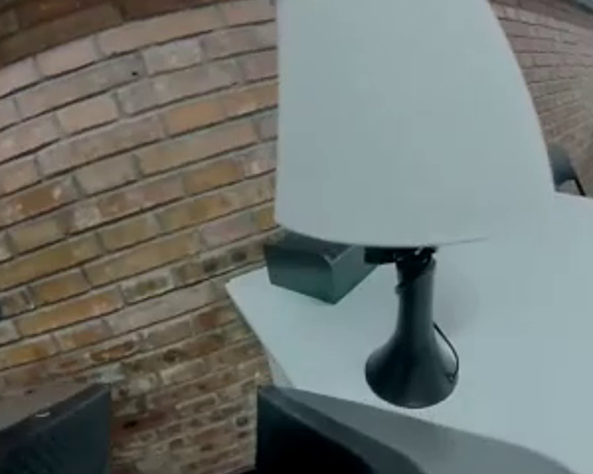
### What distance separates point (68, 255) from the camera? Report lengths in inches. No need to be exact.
18 in

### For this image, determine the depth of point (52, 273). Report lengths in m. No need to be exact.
0.44 m

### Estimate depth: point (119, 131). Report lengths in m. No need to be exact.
0.46 m

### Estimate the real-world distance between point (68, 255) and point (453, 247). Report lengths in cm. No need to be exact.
72 cm

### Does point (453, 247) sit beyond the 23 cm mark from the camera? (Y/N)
Y

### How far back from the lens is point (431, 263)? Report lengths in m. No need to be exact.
0.28 m

